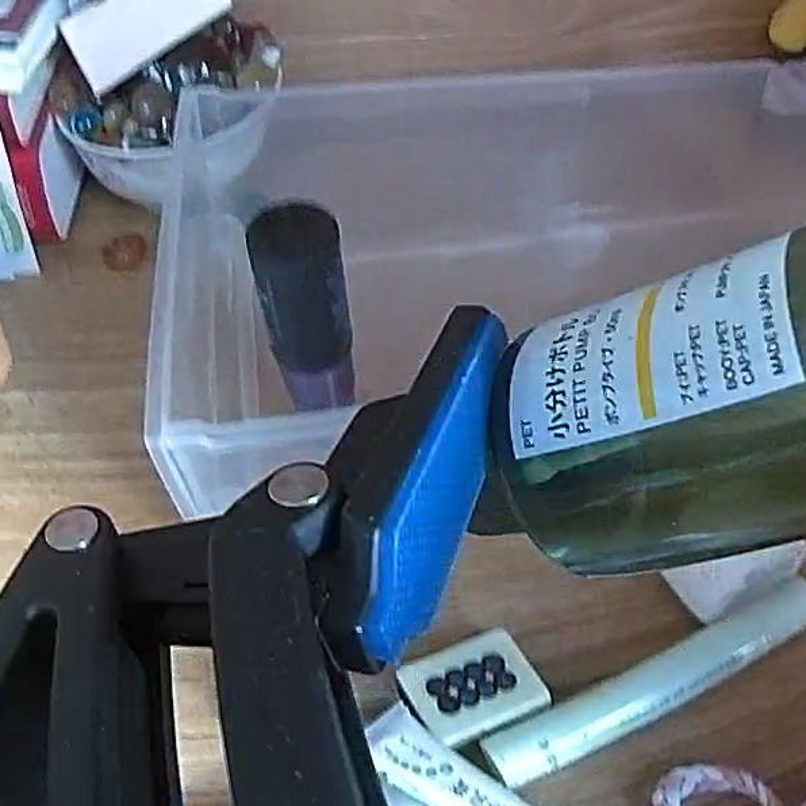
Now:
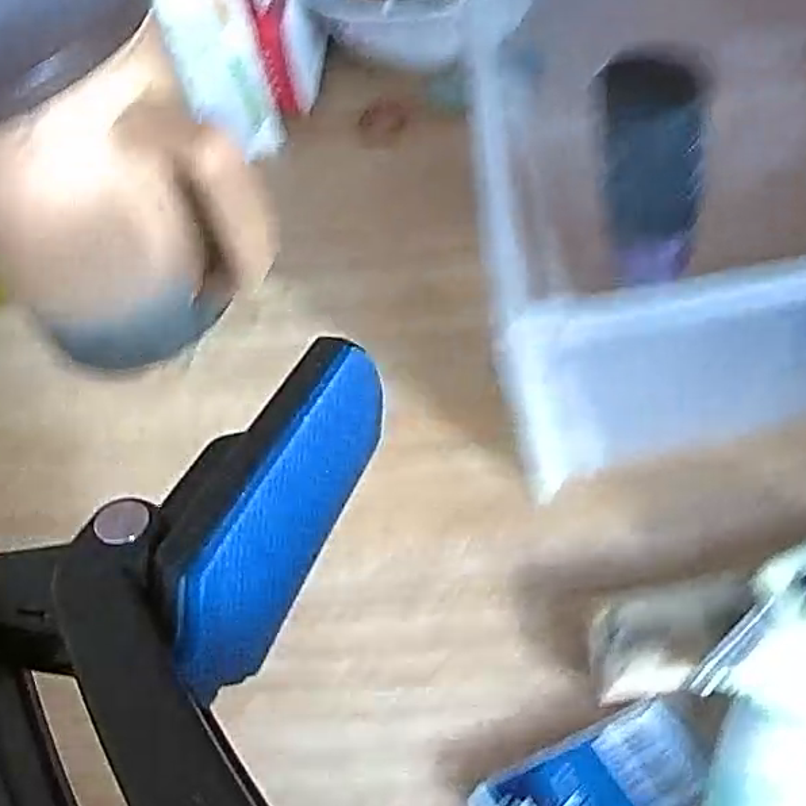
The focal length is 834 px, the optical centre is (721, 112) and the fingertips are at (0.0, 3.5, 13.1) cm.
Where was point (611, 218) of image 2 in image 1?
[276, 349]
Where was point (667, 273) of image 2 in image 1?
[332, 401]
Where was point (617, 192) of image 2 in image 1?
[273, 326]
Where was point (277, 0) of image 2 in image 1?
[35, 133]
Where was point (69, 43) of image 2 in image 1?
out of view
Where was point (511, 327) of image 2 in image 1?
[155, 437]
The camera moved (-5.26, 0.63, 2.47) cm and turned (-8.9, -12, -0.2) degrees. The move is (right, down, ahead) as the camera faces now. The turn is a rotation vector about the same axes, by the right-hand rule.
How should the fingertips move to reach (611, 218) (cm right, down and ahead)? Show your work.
Same point in image 1: (276, 349)
Lens distortion: too large to triangulate
Depth ≈ 20.8 cm
Right of the camera = (x - centre x) × depth / focal length = (611 - 721) × 20.8 / 834 = -2.7 cm
Down from the camera = (y - centre y) × depth / focal length = (218 - 112) × 20.8 / 834 = 2.6 cm
Offset = (right, down, depth) - fingertips = (-2.7, 2.6, 20.8) - (0.0, 3.5, 13.1) = (-2.7, -0.9, 7.7) cm
Between the fingers? no
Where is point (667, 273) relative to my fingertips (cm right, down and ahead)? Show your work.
Same point in image 1: (332, 401)
Lens distortion: too large to triangulate
Depth ≈ 22.7 cm
Right of the camera = (x - centre x) × depth / focal length = (667 - 721) × 22.7 / 834 = -1.5 cm
Down from the camera = (y - centre y) × depth / focal length = (273 - 112) × 22.7 / 834 = 4.4 cm
Offset = (right, down, depth) - fingertips = (-1.5, 4.4, 22.7) - (0.0, 3.5, 13.1) = (-1.5, 0.9, 9.6) cm
Between the fingers? no
